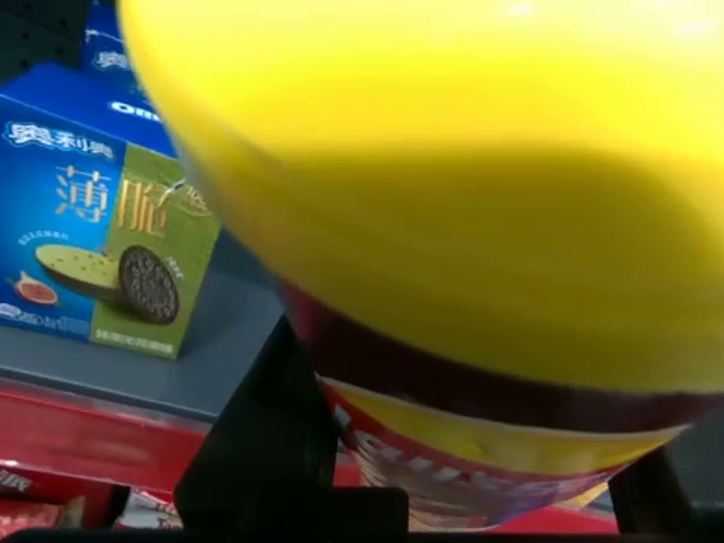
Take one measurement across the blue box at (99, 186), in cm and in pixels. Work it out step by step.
Physical span ≈ 12.6 cm
Opposite edges: (70, 337), (118, 89)
Span in pixels = √((118 - 70)² + (337 - 89)²) = 253 px
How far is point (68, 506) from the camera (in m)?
0.464
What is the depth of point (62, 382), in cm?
23.7
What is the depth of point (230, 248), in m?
0.368
